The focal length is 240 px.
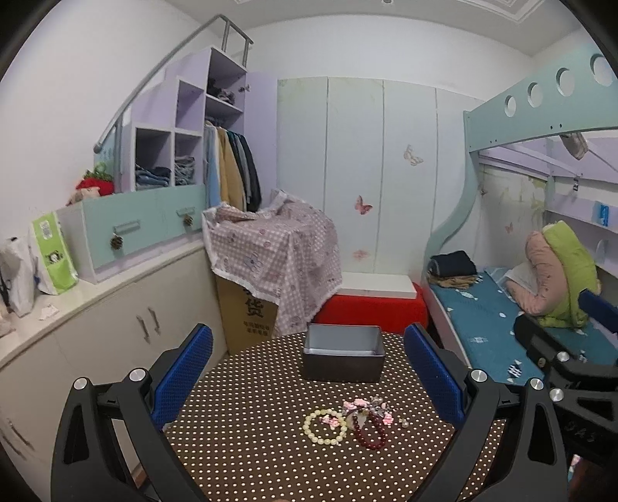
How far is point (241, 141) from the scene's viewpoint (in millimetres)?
1441

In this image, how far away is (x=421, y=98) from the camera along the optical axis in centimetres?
130.6

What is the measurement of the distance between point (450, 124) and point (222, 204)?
1.634m

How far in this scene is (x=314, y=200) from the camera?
5.577ft

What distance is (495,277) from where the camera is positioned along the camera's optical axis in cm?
141.8

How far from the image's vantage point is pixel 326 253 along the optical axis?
1.451 m

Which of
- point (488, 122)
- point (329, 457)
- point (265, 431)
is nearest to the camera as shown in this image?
point (329, 457)

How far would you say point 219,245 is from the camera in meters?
1.105

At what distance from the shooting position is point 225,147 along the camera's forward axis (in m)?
1.234

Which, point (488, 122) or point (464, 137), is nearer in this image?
point (488, 122)

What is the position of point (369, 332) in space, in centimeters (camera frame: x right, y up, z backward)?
(12.0, -14.8, -45.4)

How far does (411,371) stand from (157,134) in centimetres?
131.3

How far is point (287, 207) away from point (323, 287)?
1.936ft

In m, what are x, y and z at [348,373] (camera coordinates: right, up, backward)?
(0.068, -0.203, -0.384)

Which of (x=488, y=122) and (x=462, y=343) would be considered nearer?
(x=462, y=343)

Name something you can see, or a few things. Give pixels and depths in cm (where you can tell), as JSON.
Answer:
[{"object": "white cabinet counter", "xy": [97, 294]}, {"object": "cloth-covered carton", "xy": [270, 255], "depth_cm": 102.3}, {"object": "cream bead bracelet", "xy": [323, 427]}, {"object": "red bench", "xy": [371, 309], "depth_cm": 147.4}, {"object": "open grey box", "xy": [343, 357], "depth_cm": 37.3}, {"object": "round brown polka-dot table", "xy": [251, 444], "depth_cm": 26.2}]

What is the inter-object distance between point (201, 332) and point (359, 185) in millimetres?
1654

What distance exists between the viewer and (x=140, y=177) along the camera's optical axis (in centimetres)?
76.0
